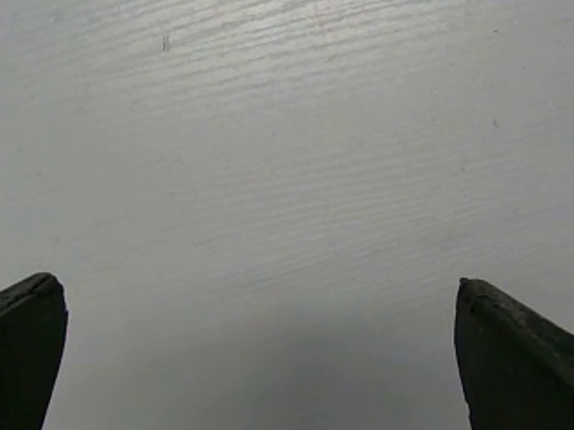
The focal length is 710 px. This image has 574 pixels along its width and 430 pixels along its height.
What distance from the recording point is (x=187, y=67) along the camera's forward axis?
0.302 meters

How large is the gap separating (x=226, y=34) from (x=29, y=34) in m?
0.086

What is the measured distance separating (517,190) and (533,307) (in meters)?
0.052

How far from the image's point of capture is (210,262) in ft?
1.019

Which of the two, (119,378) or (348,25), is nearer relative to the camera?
(348,25)

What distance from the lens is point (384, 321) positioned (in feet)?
1.019

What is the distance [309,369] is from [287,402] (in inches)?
0.71

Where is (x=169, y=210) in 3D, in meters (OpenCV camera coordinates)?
(-0.051, -0.002, 0.309)

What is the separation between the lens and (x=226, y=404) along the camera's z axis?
318 millimetres

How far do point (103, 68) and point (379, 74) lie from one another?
0.119 metres

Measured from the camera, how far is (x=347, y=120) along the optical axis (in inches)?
11.88

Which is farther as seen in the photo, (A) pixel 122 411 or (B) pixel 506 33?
(A) pixel 122 411

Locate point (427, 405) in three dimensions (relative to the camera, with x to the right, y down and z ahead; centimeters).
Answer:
(6.3, 8.5, 31.4)

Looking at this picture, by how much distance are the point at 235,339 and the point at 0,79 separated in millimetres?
154

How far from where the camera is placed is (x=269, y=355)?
1.031ft

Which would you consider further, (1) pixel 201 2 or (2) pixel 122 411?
(2) pixel 122 411

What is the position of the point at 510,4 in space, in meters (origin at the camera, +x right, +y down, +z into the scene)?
(0.094, -0.088, 0.294)

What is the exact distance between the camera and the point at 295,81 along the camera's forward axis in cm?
30.1

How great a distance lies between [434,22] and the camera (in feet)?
0.971

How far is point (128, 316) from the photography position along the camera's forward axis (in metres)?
0.315

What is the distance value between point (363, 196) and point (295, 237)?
35mm
